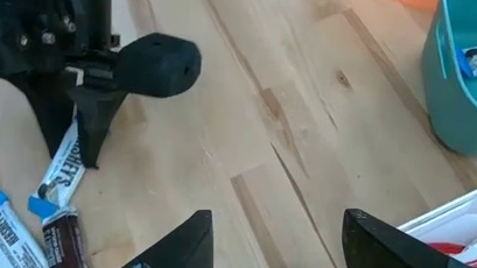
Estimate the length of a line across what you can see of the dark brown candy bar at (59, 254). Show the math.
True span ≈ 2.6 cm
Edges: (47, 257), (81, 250)
Span in the image = √((81 - 47)² + (257 - 250)²) = 35 px
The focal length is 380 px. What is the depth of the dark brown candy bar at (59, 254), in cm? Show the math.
Depth = focal length × true span / span in the image = 380 × 2.6 / 35 = 28.2 cm
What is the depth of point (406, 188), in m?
0.30
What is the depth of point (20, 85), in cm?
27.6
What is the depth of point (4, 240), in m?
0.29
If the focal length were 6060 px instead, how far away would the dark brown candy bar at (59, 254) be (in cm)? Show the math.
Depth = focal length × true span / span in the image = 6060 × 2.6 / 35 = 450.2 cm
